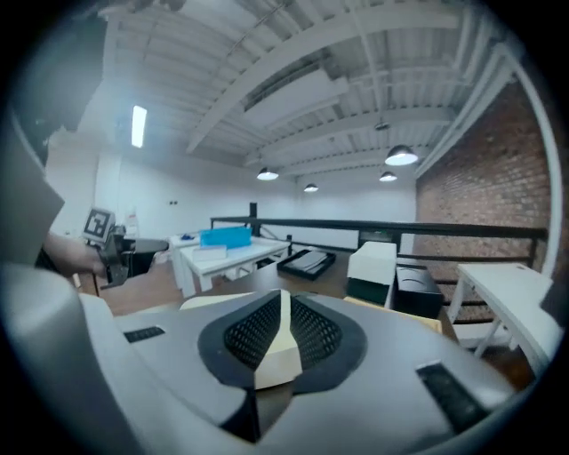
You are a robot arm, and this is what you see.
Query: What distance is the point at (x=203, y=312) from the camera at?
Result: It's 6 centimeters away.
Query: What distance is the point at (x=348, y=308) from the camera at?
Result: It's 7 centimeters away.
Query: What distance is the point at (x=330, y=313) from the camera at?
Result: It's 7 centimeters away.
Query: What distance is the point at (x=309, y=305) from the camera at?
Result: It's 8 centimeters away.
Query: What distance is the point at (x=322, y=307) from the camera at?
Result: It's 7 centimeters away.
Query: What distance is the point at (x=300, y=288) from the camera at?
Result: It's 47 centimeters away.
